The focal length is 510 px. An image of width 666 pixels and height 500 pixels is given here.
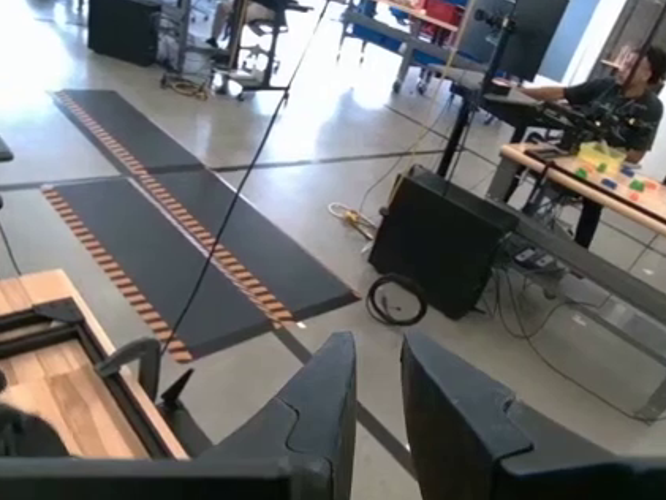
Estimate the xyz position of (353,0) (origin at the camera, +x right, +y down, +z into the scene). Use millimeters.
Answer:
(212, -2540, 5281)

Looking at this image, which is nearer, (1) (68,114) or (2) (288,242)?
(2) (288,242)

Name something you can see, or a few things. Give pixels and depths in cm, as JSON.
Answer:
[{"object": "long workbench", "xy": [655, 212], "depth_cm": 217.4}]

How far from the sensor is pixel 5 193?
2530 millimetres

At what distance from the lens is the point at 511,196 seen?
2.92 metres

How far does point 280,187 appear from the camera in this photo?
3.42 m

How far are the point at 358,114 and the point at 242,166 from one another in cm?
216.8

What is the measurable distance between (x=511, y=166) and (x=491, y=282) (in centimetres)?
70.3

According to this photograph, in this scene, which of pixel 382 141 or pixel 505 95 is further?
pixel 382 141

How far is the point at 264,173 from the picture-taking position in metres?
3.56

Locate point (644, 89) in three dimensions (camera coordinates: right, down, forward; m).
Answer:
(1.686, -0.868, 2.770)

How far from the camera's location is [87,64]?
4.52m

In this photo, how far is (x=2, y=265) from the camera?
2.09 metres

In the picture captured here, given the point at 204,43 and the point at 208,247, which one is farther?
the point at 204,43

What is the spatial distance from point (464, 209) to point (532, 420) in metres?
2.43

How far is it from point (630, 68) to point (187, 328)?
8.581 ft

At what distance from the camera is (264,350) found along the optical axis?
2.09 metres

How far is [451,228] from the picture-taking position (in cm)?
247.9
